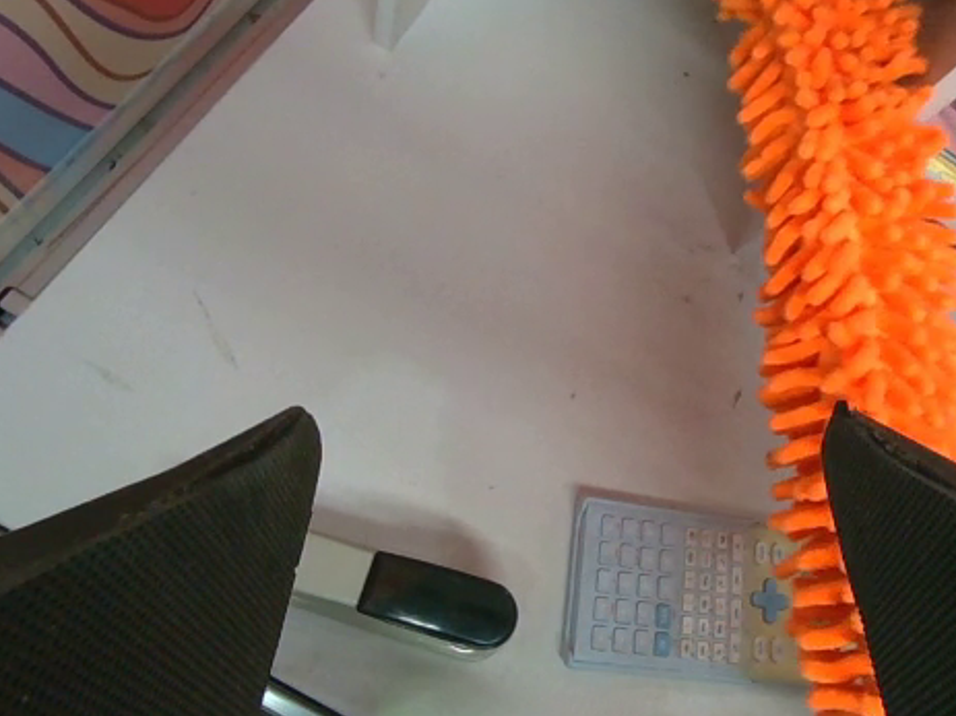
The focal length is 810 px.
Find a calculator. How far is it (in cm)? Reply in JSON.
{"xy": [682, 587], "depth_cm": 40.1}
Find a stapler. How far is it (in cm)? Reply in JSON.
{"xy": [403, 597], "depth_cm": 33.1}
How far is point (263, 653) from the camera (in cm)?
12.2
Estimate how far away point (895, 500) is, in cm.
11.4
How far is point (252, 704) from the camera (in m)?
0.119
